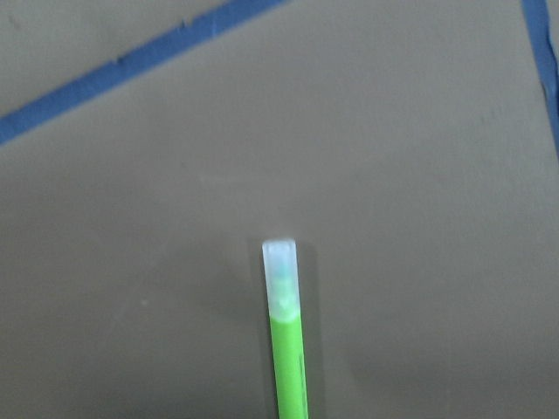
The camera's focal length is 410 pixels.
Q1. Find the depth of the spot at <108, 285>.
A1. 19.9 centimetres

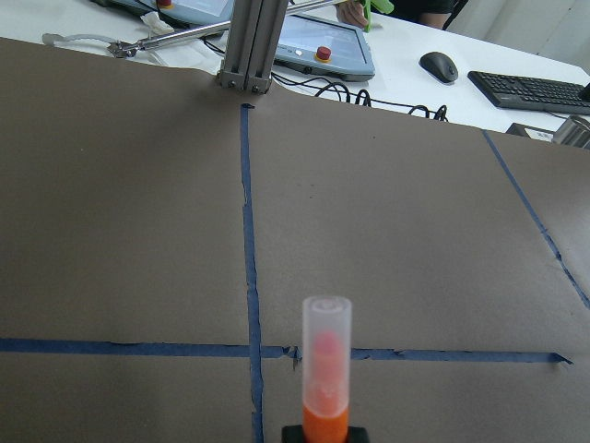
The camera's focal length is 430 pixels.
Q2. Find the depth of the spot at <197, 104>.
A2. 54.1 centimetres

